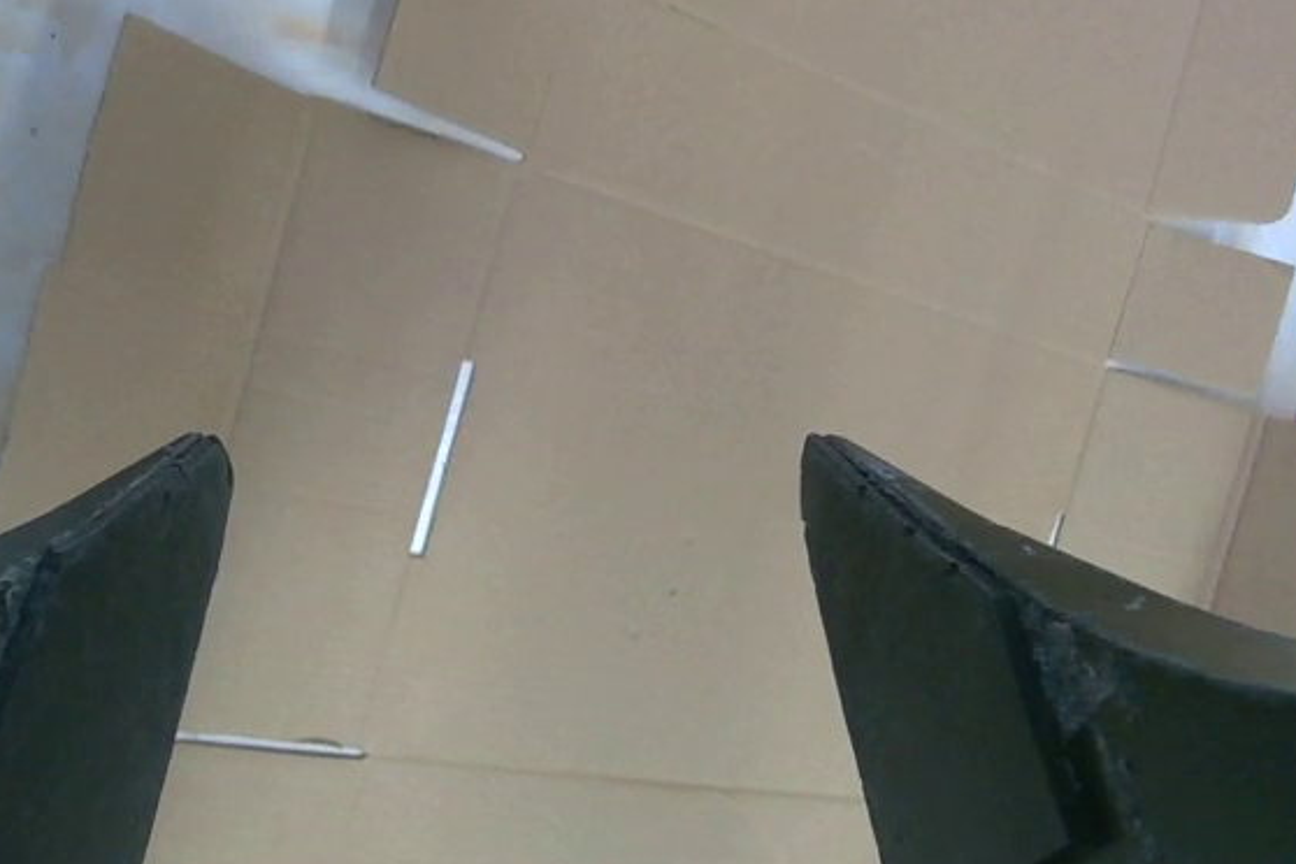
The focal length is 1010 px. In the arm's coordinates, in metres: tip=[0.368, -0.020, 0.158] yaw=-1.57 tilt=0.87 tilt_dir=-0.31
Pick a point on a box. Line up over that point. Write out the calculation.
Box: at (927, 52)
Going straight down, the gripper lands at: (337, 375)
Offset right in the picture ~ 0.203 m
Offset up in the picture ~ 0.105 m
Picture right, in the arm's axes = (cos(yaw), sin(yaw)) = (cos(-1.57), sin(-1.57)) = (0.001, -1.000)
Picture up, in the arm's axes = (-sin(yaw), cos(yaw)) = (1.000, 0.001)
Move = offset right * picture right + offset up * picture up = 0.203 * (0.001, -1.000) + 0.105 * (1.000, 0.001) = (0.105, -0.203) m
Goal = tip + move = (0.368, -0.020) + (0.105, -0.203) = (0.473, -0.223) m
Distance to move = sqrt(0.105**2 + (-0.203)**2) = 0.229 m
Already lined up (within 0.02 m)? 0.229 >= 0.02, so no
